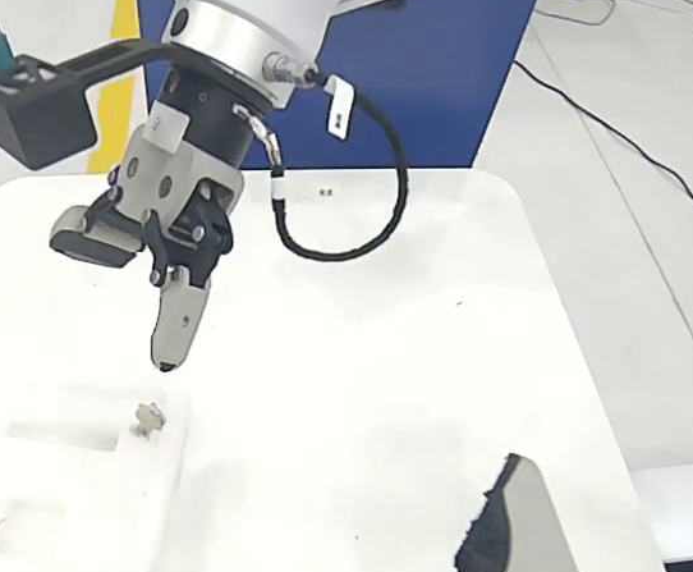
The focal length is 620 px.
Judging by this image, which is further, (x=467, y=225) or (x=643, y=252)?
(x=643, y=252)

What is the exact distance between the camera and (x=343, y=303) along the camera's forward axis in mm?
628

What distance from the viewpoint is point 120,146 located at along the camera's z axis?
1695 millimetres

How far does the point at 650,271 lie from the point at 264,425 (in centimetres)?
140.4

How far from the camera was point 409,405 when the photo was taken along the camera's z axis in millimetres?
557

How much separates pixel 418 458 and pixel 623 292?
4.073 ft

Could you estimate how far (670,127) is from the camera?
2.121 m

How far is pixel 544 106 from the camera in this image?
2101 mm

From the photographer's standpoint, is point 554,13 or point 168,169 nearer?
point 168,169

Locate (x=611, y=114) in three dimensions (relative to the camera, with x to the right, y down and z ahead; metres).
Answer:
(0.747, -0.477, 2.118)

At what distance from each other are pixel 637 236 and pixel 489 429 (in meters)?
1.361

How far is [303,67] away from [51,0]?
2289mm

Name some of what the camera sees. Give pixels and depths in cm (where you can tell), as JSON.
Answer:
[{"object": "blue cabinet", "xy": [334, 58]}, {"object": "key", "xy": [150, 420], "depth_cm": 45.3}]

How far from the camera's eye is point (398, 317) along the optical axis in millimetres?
627

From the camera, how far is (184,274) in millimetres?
331

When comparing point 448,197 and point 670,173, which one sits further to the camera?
point 670,173

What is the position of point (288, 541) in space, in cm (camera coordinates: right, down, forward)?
(-3.9, 19.2, 44.6)

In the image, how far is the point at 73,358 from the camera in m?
0.527
